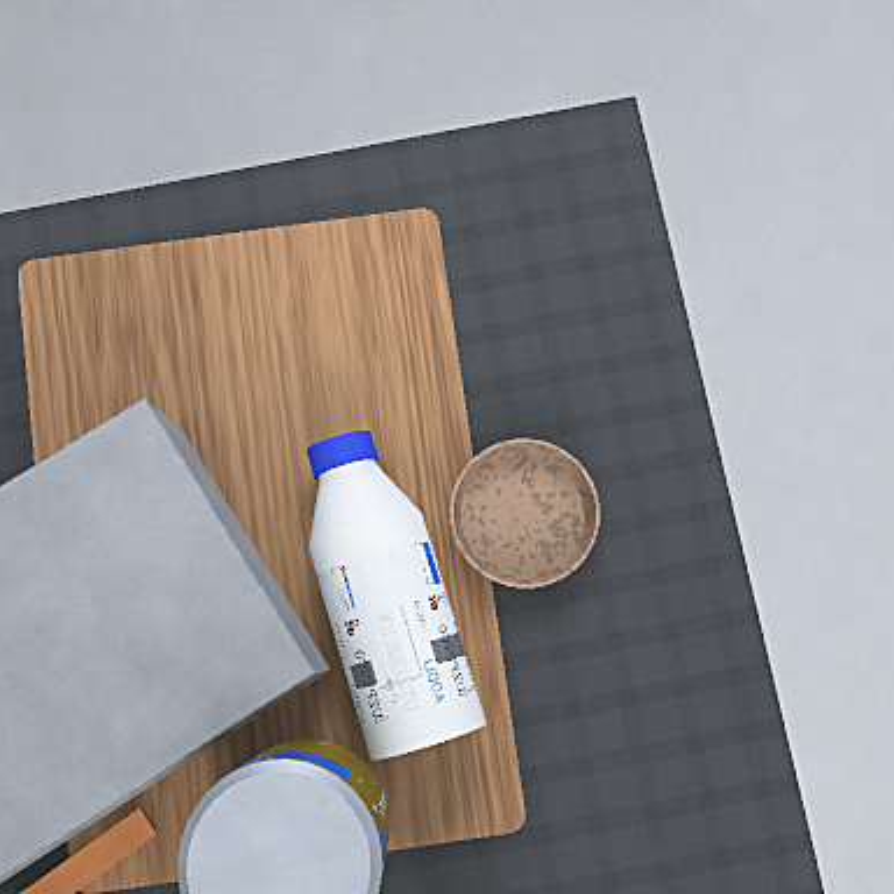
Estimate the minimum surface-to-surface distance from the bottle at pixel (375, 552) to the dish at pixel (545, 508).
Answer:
1.2 centimetres
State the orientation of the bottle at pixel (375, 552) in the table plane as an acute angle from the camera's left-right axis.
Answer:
73°
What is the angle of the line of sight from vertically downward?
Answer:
9°
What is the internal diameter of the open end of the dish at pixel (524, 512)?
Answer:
6.4 centimetres
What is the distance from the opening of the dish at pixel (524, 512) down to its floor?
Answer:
1.5 centimetres
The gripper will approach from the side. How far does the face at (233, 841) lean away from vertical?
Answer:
90°
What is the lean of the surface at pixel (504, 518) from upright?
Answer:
90°
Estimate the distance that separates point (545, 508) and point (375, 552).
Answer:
9.4 centimetres
